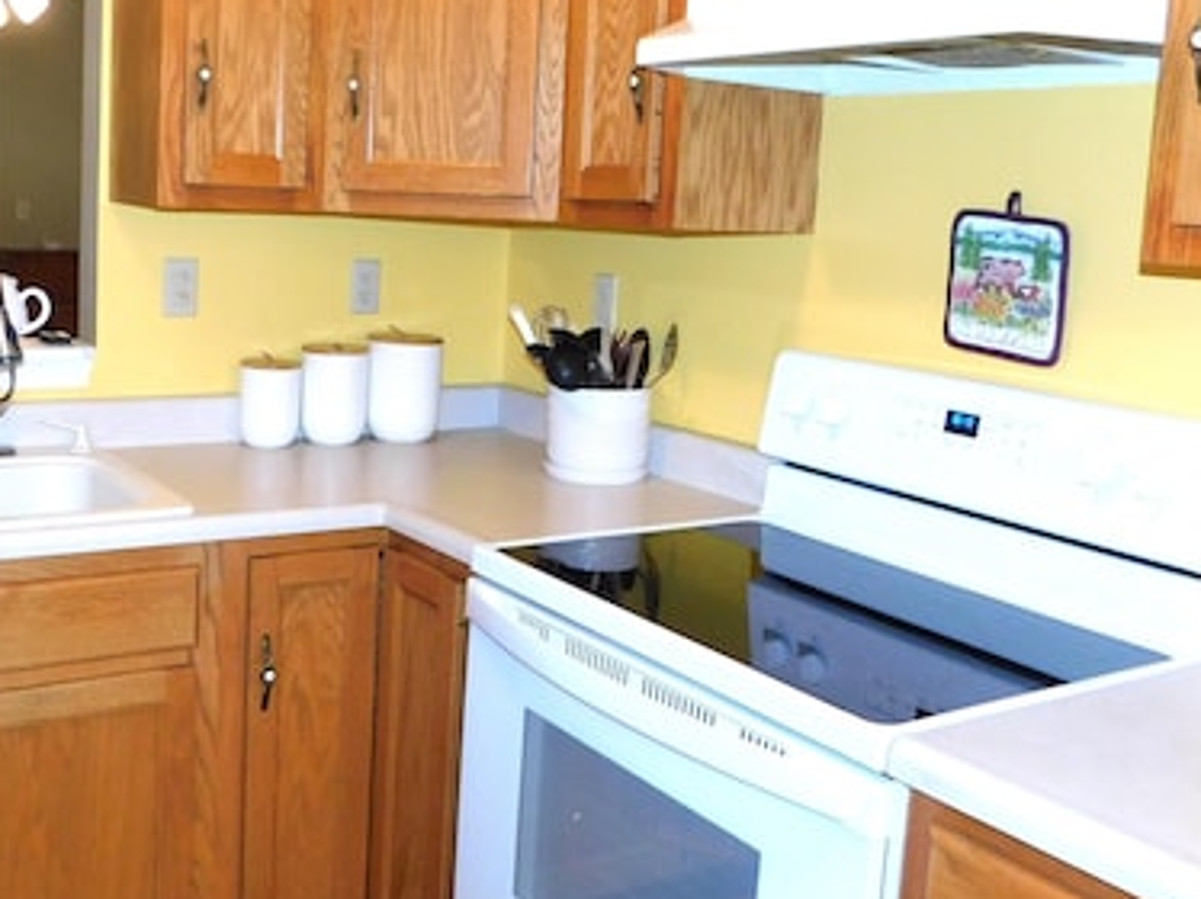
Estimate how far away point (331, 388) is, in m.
2.533
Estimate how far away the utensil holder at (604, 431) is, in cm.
232.4
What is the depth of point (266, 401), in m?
2.500
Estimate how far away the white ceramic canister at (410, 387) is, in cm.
258.8
